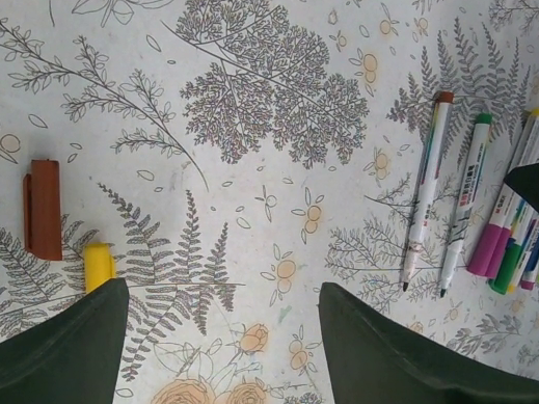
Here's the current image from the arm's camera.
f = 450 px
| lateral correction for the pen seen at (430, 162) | right |
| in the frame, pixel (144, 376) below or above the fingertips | below |
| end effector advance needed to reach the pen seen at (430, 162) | 14.9 cm |
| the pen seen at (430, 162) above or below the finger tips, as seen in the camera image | above |
